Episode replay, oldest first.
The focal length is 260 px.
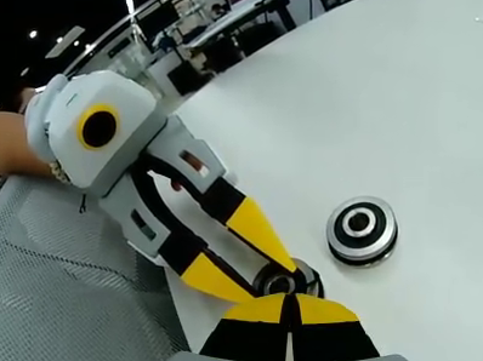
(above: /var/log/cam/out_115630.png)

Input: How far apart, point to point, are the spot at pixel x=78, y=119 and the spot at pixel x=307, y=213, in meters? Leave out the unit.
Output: 0.168
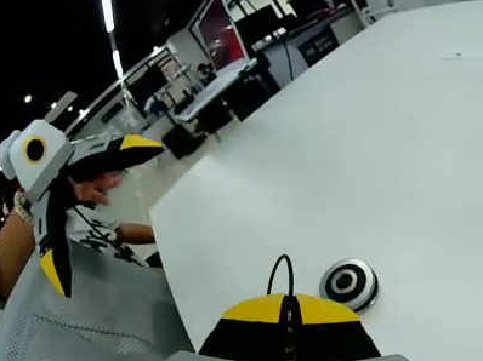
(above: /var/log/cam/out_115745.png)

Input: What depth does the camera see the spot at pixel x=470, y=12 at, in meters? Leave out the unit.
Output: 0.394
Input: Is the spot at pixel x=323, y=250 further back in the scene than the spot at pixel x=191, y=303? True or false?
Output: false
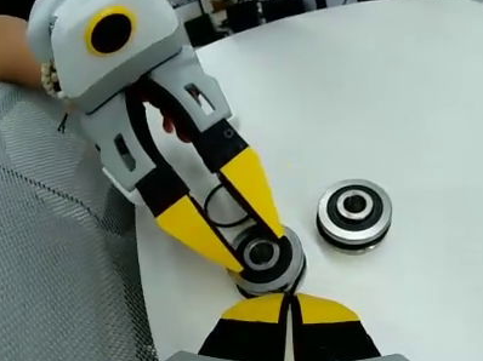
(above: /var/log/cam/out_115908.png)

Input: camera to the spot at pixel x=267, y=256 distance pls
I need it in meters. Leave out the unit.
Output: 0.130
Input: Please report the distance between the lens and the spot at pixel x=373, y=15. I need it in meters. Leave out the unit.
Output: 0.427
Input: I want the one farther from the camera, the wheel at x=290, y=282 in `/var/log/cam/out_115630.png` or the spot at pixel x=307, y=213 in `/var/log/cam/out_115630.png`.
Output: spot at pixel x=307, y=213 in `/var/log/cam/out_115630.png`
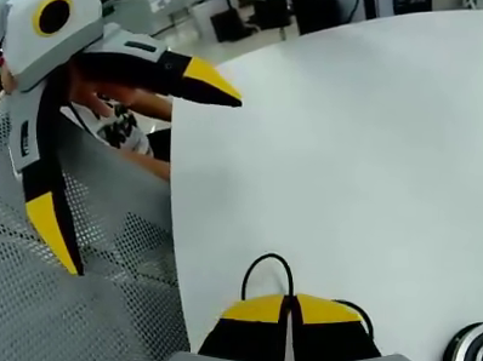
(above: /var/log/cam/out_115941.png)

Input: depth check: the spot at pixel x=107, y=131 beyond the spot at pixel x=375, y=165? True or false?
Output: true
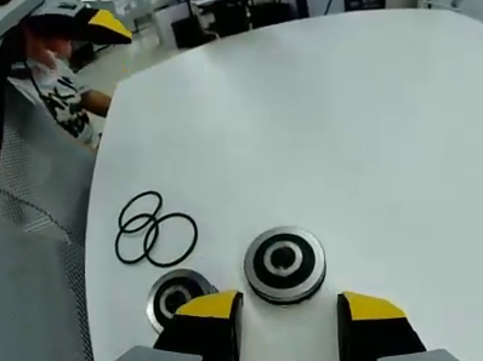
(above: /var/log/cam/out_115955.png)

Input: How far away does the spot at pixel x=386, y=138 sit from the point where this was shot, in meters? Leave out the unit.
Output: 0.189
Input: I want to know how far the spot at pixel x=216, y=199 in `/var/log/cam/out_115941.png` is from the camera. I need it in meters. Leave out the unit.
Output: 0.219
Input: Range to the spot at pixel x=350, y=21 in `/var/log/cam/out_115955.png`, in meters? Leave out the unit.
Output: 0.481
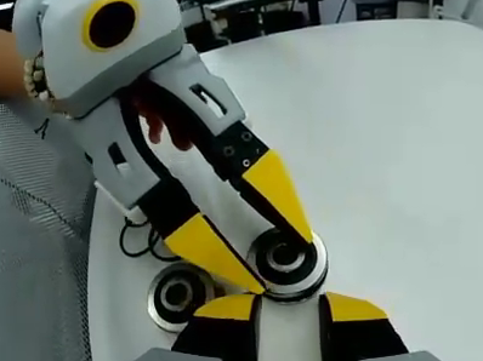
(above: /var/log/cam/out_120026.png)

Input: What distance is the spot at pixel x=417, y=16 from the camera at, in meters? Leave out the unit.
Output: 1.497
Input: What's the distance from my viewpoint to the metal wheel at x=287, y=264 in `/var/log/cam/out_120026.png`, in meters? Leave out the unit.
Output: 0.122
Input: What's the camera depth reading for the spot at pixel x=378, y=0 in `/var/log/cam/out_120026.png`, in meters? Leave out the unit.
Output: 1.451
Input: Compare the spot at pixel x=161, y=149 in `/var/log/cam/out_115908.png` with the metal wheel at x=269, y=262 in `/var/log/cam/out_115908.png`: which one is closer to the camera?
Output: metal wheel at x=269, y=262 in `/var/log/cam/out_115908.png`
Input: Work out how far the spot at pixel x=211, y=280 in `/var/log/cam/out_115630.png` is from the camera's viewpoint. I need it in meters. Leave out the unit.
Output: 0.135
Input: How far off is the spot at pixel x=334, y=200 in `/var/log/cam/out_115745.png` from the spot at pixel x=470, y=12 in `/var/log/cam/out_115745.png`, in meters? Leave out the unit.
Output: 0.762
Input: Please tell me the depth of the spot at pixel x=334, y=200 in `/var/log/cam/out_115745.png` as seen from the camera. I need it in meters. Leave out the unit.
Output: 0.260
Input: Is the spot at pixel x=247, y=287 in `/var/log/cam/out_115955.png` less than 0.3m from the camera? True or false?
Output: true
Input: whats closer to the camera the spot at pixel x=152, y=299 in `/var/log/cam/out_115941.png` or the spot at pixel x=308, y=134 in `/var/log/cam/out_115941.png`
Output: spot at pixel x=152, y=299 in `/var/log/cam/out_115941.png`
